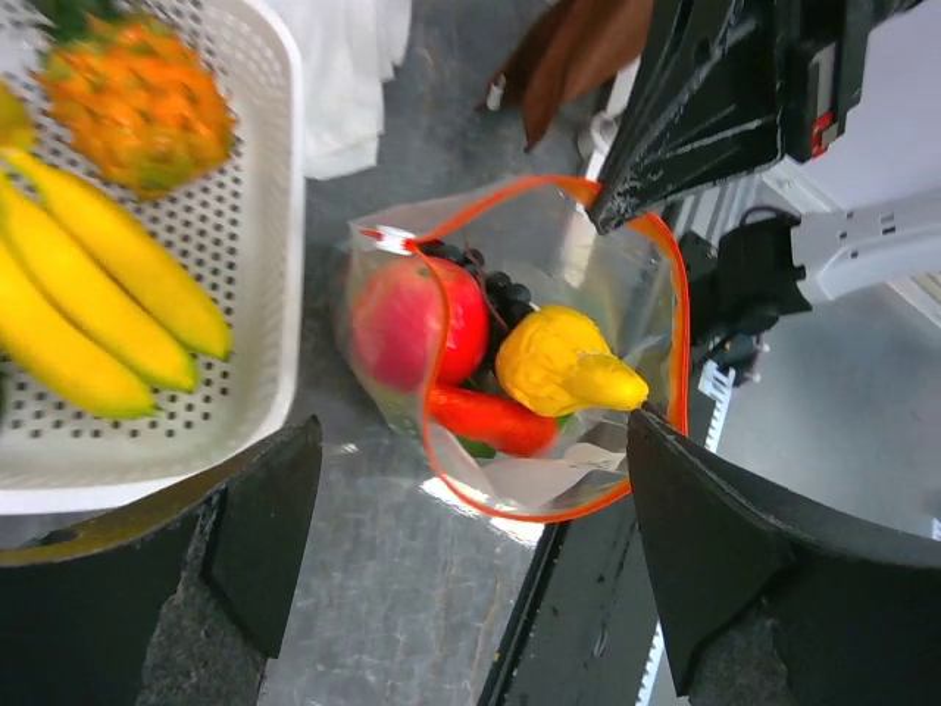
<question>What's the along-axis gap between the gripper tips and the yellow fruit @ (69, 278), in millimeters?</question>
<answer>182 millimeters</answer>
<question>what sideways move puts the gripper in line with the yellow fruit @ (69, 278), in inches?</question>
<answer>left by 9.9 inches</answer>
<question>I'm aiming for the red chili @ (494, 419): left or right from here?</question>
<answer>right</answer>
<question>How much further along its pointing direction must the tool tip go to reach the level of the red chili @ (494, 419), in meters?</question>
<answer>0.086 meters</answer>
